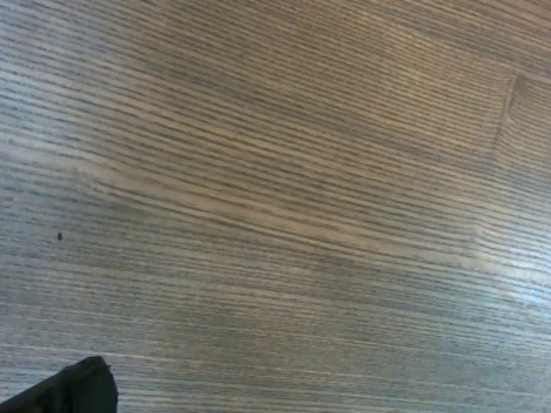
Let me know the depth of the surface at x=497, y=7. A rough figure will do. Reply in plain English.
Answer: Depth: 19 centimetres.
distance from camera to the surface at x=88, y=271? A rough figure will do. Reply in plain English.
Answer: 17 centimetres from the camera.
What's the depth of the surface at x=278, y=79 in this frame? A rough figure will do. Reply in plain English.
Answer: It's 18 centimetres away.
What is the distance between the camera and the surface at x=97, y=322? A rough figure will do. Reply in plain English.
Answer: Somewhere near 17 centimetres.
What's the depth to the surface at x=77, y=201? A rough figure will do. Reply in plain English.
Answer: 17 centimetres from the camera.
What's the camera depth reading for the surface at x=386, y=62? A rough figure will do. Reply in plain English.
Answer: Approximately 19 centimetres.
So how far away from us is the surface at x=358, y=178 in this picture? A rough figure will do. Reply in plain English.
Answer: Around 19 centimetres.
